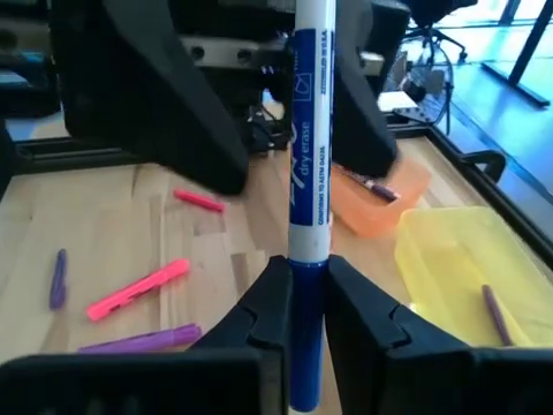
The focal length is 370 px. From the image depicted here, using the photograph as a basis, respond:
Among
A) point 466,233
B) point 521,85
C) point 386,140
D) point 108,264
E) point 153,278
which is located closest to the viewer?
point 386,140

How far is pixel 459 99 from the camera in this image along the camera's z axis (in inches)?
111.25

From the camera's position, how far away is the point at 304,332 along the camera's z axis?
3.83 inches

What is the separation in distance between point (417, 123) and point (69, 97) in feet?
2.296

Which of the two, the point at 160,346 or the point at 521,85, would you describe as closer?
the point at 160,346

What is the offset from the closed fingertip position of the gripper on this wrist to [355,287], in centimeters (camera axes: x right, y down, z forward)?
(0.7, -0.1, -2.7)

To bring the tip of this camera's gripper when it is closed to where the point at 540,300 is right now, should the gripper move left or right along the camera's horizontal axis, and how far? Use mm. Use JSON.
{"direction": "right", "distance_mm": 270}

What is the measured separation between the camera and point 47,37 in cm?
11.1

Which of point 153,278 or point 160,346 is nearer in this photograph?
point 160,346

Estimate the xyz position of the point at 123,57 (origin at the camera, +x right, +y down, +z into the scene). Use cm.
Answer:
(-4.0, -3.9, 9.6)

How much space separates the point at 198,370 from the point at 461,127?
2.845 metres

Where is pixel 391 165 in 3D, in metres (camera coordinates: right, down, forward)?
(0.035, -0.013, 0.114)

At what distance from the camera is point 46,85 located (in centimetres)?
12.8

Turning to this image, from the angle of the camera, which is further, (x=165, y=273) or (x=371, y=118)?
(x=165, y=273)

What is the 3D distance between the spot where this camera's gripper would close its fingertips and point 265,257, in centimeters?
37.4

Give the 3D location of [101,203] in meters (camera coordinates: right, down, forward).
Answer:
(-0.254, -0.006, 0.541)

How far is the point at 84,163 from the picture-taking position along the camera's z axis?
595 mm

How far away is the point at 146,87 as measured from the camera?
9.6 cm

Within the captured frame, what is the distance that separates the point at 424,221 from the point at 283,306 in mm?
436

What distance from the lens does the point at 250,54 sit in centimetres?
14.5

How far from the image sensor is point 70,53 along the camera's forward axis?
0.334 ft

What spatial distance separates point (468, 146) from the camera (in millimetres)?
2344

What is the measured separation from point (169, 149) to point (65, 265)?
1.410 ft

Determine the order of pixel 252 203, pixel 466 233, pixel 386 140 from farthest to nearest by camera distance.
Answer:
pixel 252 203
pixel 466 233
pixel 386 140

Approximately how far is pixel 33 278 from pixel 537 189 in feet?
7.901

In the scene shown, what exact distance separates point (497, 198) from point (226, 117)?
587 mm

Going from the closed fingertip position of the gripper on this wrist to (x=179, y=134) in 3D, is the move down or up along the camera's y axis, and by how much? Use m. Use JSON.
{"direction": "up", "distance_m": 0.037}
